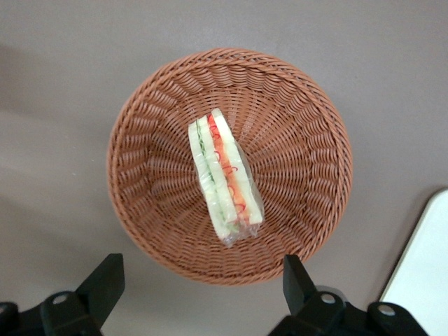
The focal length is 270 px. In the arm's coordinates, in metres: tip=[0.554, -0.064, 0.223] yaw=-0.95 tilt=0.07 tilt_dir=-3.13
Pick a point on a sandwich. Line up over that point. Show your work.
Sandwich: at (224, 179)
Spot straight below the gripper: (217, 199)
Error right in the image ~ 0.006 m
Error up in the image ~ 0.018 m
Image right, in the arm's axes = (cos(yaw), sin(yaw)) = (cos(-0.95), sin(-0.95)) = (0.582, -0.813)
Image up, in the arm's axes = (-sin(yaw), cos(yaw)) = (0.813, 0.582)
Move = error right * image right + error up * image up = 0.006 * (0.582, -0.813) + 0.018 * (0.813, 0.582) = (0.018, 0.006) m
Goal = tip + move = (0.554, -0.064) + (0.018, 0.006) = (0.572, -0.058) m
Distance to move = sqrt(0.018**2 + 0.006**2) = 0.019 m
Already lined up (within 0.02 m)? 0.019 < 0.02, so yes
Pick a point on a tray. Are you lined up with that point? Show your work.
Tray: at (427, 281)
Spot straight below the gripper: (217, 199)
Error right in the image ~ 0.307 m
Error up in the image ~ -0.168 m
Image right, in the arm's axes = (cos(yaw), sin(yaw)) = (cos(-0.95), sin(-0.95)) = (0.582, -0.813)
Image up, in the arm's axes = (-sin(yaw), cos(yaw)) = (0.813, 0.582)
Move = error right * image right + error up * image up = 0.307 * (0.582, -0.813) + (-0.168) * (0.813, 0.582) = (0.042, -0.347) m
Goal = tip + move = (0.554, -0.064) + (0.042, -0.347) = (0.596, -0.411) m
Distance to move = sqrt(0.042**2 + (-0.347)**2) = 0.350 m
Lined up (within 0.02 m)? 0.350 >= 0.02, so no
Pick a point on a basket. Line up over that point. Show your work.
Basket: at (146, 126)
Spot straight below the gripper: (217, 199)
Error right in the image ~ -0.093 m
Error up in the image ~ 0.069 m
Image right, in the arm's axes = (cos(yaw), sin(yaw)) = (cos(-0.95), sin(-0.95)) = (0.582, -0.813)
Image up, in the arm's axes = (-sin(yaw), cos(yaw)) = (0.813, 0.582)
Move = error right * image right + error up * image up = -0.093 * (0.582, -0.813) + 0.069 * (0.813, 0.582) = (0.002, 0.116) m
Goal = tip + move = (0.554, -0.064) + (0.002, 0.116) = (0.556, 0.052) m
Distance to move = sqrt(0.002**2 + 0.116**2) = 0.116 m
Already lined up (within 0.02 m)? 0.116 >= 0.02, so no
